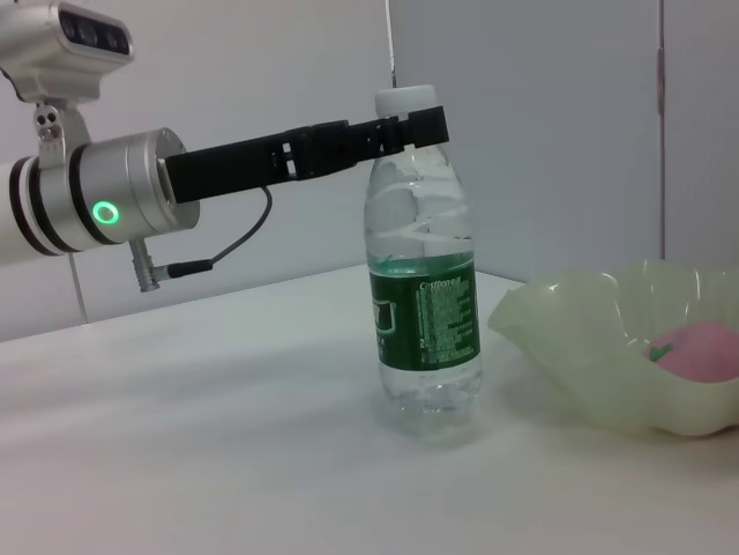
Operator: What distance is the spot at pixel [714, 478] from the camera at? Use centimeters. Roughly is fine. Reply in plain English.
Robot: Approximately 35 centimetres.
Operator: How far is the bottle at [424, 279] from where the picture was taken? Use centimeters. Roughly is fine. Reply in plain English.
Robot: Roughly 40 centimetres.
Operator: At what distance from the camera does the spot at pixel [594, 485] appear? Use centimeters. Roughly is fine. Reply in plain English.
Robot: Its depth is about 35 centimetres.
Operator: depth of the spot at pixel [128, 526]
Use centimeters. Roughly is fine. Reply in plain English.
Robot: The camera is 36 centimetres from the spot at pixel [128, 526].
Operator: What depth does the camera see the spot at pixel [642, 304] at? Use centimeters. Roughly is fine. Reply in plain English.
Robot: Roughly 51 centimetres from the viewpoint.
